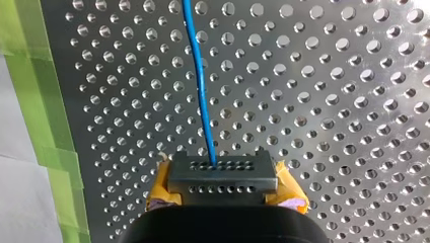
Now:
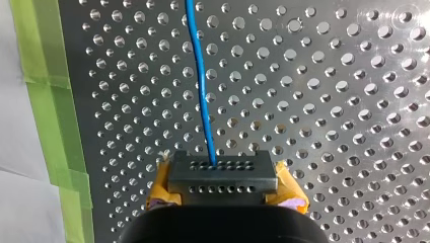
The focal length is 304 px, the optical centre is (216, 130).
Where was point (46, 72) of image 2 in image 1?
[25, 43]
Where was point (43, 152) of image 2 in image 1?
[28, 131]
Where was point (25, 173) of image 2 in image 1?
[12, 154]
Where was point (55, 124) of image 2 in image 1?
[38, 100]
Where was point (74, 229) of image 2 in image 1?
[66, 211]
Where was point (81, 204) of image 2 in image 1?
[72, 184]
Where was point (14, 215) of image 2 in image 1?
[4, 199]
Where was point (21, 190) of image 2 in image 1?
[9, 173]
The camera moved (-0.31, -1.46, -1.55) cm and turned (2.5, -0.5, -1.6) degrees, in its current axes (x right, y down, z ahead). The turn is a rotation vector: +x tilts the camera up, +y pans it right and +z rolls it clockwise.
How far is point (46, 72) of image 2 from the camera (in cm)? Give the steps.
In image 1: (25, 43)
Lens distortion: small
Without the rotation = (25, 43) rotated by (-2.5, 0.5, 1.6) degrees = (33, 52)
Parallax in y = 52 − 72 = -20 px
Pixels from centre = 52 − 130 = -78 px
Depth = (focal length × move down − pixels from centre × move ahead) ÷ parallax = (304 × (-1.46) − (-78) × (-1.55)) ÷ (-20) = (-443.84 − 120.9) ÷ (-20) = -564.74 ÷ (-20) = 28.2 cm
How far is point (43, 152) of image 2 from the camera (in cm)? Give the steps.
In image 1: (28, 131)
Lens distortion: small
Without the rotation = (28, 131) rotated by (-2.5, 0.5, 1.6) degrees = (31, 139)
Parallax in y = 139 − 152 = -13 px
Pixels from centre = 139 − 130 = 9 px
Depth = (focal length × move down − pixels from centre × move ahead) ÷ parallax = (304 × (-1.46) − 9 × (-1.55)) ÷ (-13) = (-443.84 − (-13.95)) ÷ (-13) = -429.89 ÷ (-13) = 33.1 cm
